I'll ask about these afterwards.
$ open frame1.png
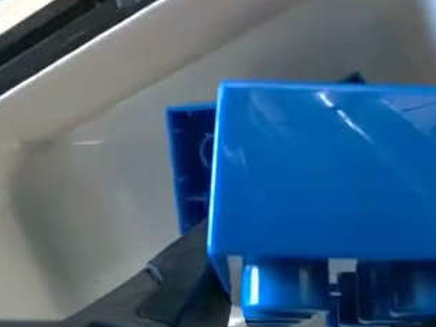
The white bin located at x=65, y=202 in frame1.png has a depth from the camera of 222 millimeters.
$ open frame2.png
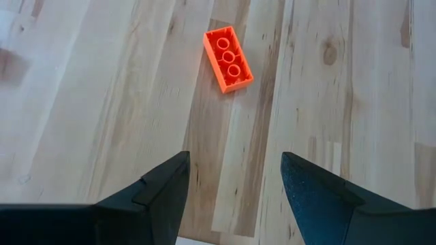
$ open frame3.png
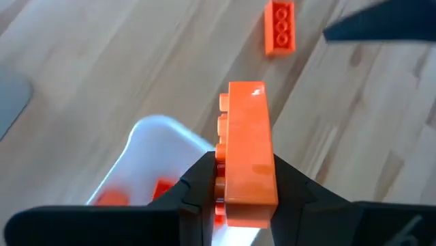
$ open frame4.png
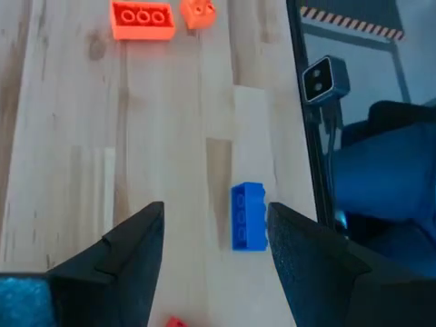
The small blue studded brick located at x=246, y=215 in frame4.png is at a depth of 282 millimeters.
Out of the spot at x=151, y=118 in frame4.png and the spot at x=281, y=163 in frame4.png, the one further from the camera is the spot at x=281, y=163 in frame4.png.
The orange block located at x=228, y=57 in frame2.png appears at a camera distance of 236 millimeters.
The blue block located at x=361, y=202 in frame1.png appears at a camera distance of 59 millimeters.
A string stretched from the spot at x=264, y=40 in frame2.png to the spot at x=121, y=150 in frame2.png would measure 203 millimeters.
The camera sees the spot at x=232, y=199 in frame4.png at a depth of 311 millimeters.
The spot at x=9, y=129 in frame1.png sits 190 millimeters from the camera.
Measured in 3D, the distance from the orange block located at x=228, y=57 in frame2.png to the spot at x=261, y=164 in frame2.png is 119 millimeters.
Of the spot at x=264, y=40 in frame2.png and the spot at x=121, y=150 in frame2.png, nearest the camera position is the spot at x=121, y=150 in frame2.png.
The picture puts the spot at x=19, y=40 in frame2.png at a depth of 226 millimeters.
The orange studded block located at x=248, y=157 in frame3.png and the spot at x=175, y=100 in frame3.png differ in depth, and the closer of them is the orange studded block located at x=248, y=157 in frame3.png.
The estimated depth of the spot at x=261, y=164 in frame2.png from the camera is 237 millimeters.
